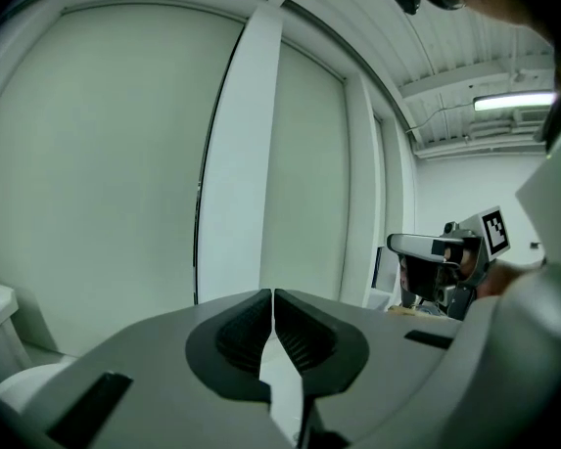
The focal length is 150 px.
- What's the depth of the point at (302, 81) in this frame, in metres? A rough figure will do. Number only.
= 0.77
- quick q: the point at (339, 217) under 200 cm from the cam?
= yes
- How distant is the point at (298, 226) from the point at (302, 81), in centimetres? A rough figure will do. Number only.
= 101
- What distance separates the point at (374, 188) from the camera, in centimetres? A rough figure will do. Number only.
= 93
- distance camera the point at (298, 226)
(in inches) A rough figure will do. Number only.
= 32
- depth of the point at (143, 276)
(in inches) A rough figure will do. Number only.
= 16
